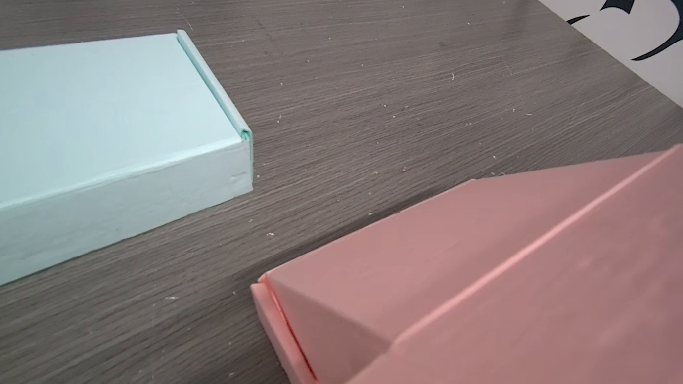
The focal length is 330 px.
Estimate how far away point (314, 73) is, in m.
0.300
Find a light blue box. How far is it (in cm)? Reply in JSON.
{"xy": [49, 150], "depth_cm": 15.3}
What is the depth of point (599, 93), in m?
0.421
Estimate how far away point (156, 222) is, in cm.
18.6
